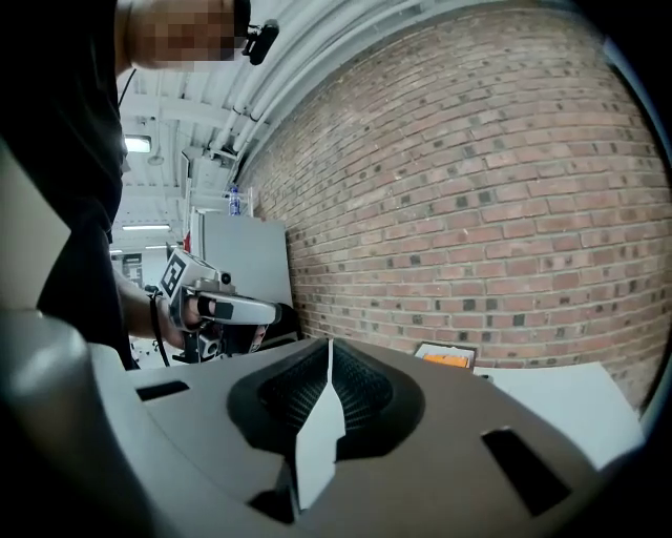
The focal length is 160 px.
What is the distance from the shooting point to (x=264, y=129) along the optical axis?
4.367 ft

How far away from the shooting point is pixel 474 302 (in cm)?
43.2

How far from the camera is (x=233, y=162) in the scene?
5.248 ft

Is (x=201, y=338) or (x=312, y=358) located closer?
(x=312, y=358)

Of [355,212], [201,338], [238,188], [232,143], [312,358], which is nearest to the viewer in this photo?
[312,358]

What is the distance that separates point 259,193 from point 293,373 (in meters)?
1.745

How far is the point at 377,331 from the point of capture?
27.49 inches

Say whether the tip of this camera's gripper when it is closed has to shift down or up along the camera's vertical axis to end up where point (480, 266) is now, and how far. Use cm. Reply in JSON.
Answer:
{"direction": "up", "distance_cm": 4.5}

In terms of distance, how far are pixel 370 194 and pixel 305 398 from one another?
2.409 feet

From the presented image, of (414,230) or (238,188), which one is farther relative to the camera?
(238,188)

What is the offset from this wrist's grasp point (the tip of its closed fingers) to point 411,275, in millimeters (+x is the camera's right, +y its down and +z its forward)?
(308, -7, 478)

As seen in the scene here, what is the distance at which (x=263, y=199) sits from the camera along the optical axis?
1399 mm

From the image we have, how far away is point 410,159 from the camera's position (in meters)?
0.534

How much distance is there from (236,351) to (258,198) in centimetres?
163.1

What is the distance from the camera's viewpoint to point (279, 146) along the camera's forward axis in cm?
117.8

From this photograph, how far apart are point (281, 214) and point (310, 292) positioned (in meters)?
0.645

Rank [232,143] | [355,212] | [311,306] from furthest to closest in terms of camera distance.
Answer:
[232,143] > [311,306] > [355,212]

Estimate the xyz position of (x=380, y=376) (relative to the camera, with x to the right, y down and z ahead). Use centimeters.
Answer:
(2.2, 5.3, 6.4)

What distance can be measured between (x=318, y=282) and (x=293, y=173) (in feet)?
2.624

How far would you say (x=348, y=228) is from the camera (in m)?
0.771

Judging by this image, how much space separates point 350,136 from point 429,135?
16.36 inches

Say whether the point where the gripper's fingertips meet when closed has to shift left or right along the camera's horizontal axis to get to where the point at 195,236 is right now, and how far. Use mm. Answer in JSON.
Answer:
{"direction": "left", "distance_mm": 672}

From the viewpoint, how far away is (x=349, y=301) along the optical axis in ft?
2.629

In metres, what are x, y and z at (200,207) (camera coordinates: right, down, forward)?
(-1.255, -0.528, 1.175)

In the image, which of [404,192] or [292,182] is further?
[292,182]

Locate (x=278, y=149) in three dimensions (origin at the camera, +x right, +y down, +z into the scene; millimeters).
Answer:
(-493, -1016, 1189)

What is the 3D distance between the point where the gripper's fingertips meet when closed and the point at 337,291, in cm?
75.2
